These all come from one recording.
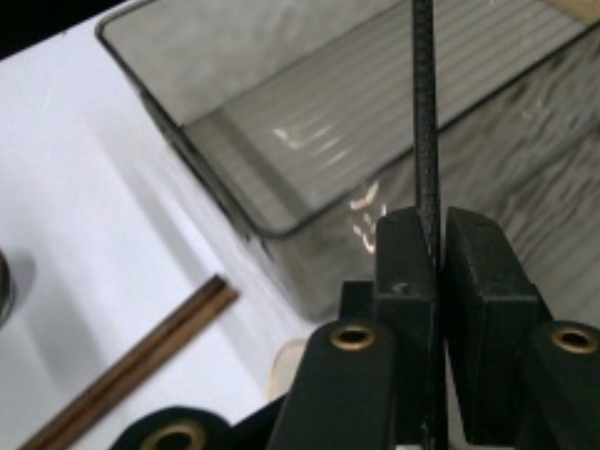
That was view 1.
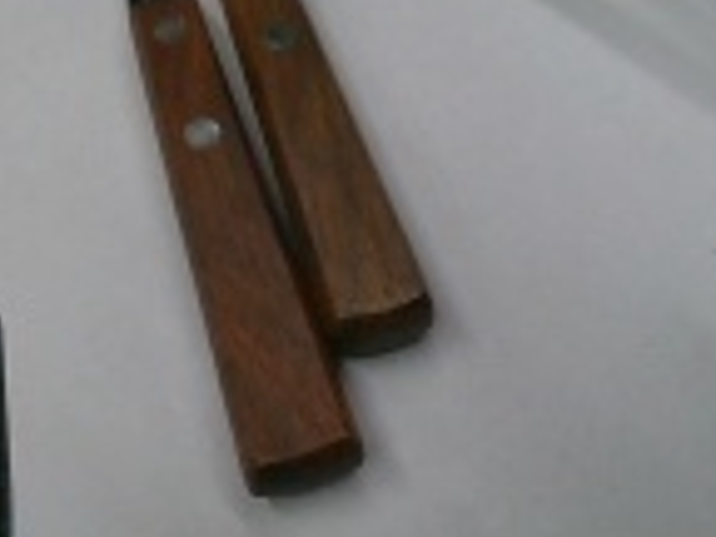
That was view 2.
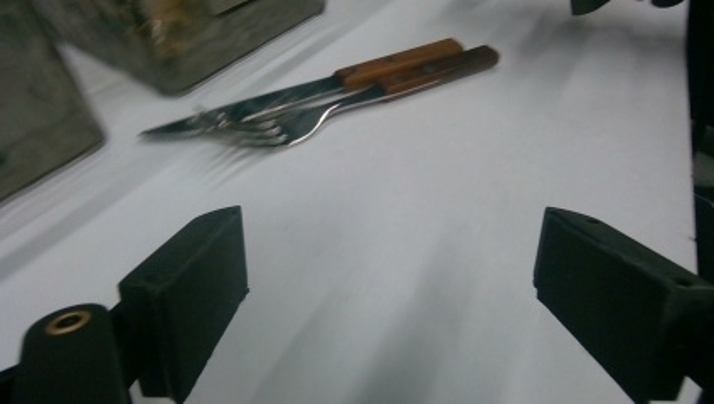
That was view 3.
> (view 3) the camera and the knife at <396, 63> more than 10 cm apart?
Yes.
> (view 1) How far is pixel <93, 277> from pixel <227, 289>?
That's roughly 7.1 cm.
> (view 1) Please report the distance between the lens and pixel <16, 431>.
Somewhere near 24.4 cm.
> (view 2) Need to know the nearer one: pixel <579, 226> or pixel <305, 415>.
pixel <305, 415>
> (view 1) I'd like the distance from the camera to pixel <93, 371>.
Its depth is about 25.1 cm.
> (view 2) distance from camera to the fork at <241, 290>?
The fork at <241, 290> sits about 15.7 cm away.
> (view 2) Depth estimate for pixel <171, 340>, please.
Close to 16.5 cm.
